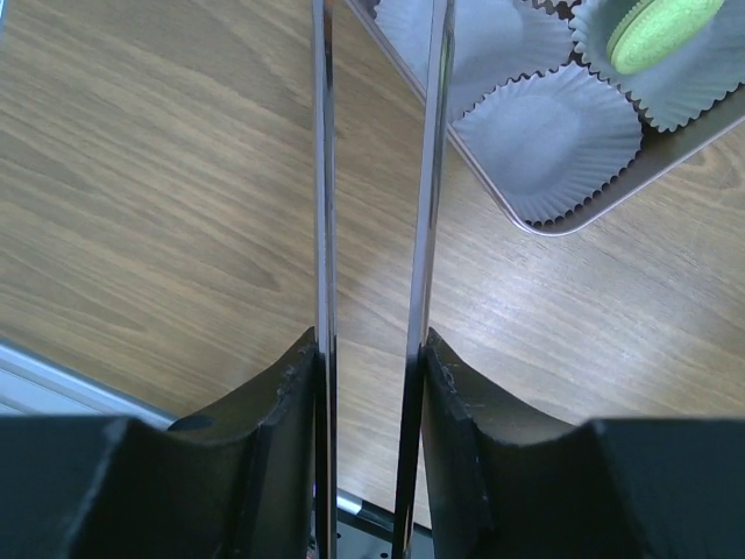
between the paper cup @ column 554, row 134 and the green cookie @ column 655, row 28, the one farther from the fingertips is the green cookie.
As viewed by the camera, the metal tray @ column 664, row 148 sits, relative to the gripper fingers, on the right.
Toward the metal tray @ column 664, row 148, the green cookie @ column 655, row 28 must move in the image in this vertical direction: down.
